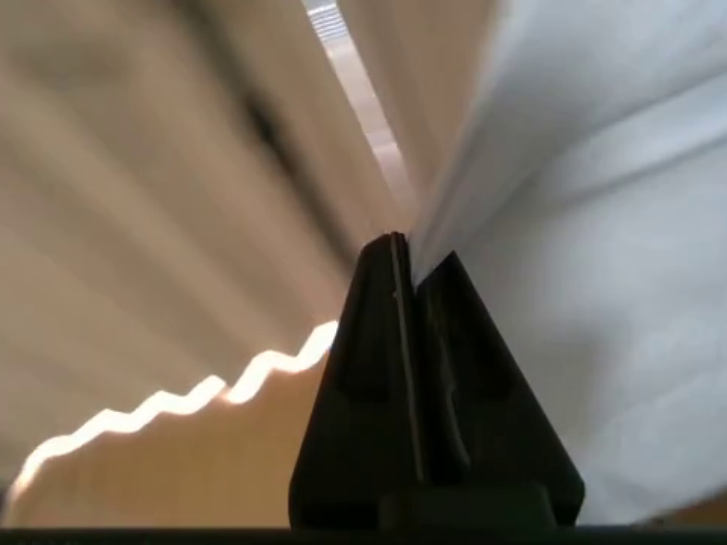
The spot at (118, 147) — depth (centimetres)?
65.3 cm
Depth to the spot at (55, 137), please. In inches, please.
24.3 in
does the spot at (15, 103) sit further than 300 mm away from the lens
yes
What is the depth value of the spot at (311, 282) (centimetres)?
93.5 cm
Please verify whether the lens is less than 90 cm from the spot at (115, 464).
no
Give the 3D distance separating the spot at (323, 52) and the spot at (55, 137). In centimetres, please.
35.4 cm
